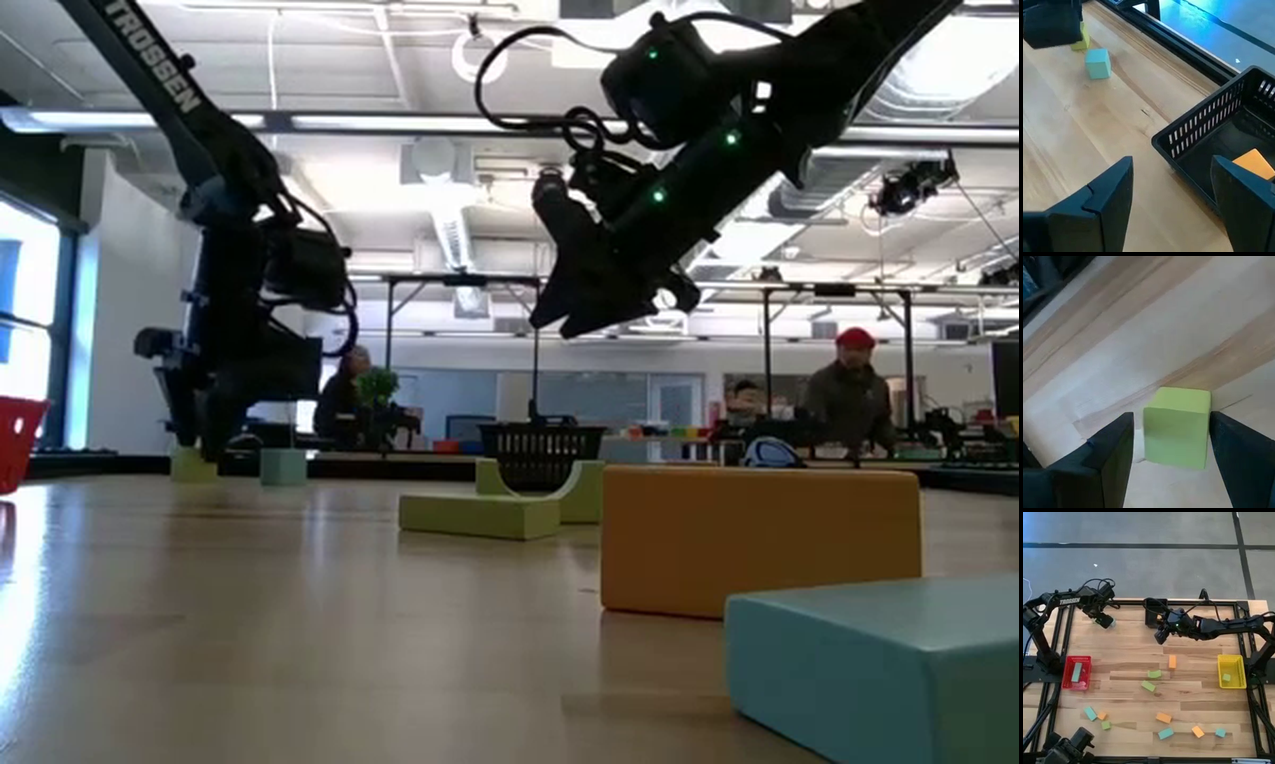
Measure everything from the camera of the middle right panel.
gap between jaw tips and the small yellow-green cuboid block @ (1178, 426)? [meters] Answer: Close to 0.006 m.
